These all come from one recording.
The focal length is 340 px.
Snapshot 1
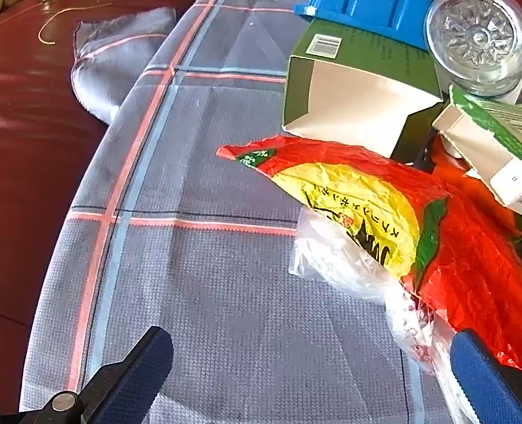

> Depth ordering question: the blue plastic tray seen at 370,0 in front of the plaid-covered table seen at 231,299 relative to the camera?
No
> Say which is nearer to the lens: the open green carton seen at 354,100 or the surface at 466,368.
surface at 466,368
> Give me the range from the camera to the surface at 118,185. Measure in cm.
20.7
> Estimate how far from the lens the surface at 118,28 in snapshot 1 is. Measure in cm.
39.0
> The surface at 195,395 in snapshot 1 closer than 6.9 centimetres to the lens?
No
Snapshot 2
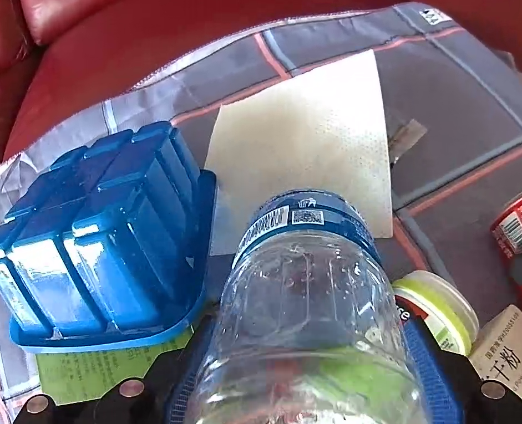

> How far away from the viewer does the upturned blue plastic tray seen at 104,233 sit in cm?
11.8
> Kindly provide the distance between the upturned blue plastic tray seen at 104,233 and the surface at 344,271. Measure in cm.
8.6
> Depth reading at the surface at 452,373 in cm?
7.2
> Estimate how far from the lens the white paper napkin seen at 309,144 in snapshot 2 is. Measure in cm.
21.8
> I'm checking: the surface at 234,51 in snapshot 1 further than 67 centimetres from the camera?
No
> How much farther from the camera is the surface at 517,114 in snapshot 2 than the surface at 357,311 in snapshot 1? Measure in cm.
7.2
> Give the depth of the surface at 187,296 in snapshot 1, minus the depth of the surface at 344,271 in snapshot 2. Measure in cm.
7.0
